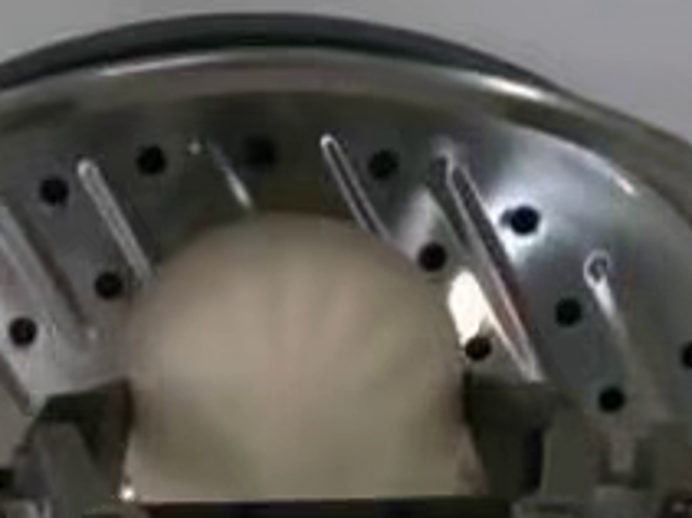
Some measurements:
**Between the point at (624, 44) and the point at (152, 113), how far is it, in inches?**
8.6 inches.

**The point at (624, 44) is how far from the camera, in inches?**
15.4 inches.

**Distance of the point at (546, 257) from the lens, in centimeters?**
25.2 centimeters.

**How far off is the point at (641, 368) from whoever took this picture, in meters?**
0.264 meters.

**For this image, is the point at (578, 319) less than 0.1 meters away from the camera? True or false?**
False.

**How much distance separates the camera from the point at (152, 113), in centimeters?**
23.4 centimeters.

